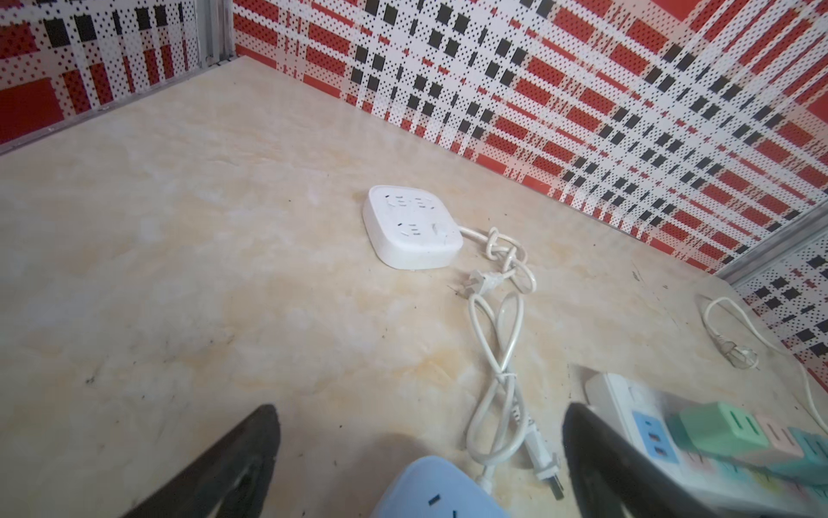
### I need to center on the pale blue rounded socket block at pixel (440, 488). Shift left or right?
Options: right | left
right

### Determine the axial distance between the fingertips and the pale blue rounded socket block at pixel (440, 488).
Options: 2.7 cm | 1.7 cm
2.7 cm

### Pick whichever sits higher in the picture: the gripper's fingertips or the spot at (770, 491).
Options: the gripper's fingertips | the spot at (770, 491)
the gripper's fingertips

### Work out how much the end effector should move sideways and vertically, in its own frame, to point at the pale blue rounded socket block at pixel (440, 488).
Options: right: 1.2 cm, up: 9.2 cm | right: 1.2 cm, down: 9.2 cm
right: 1.2 cm, down: 9.2 cm

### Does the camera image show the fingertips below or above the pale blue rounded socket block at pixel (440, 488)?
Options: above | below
above

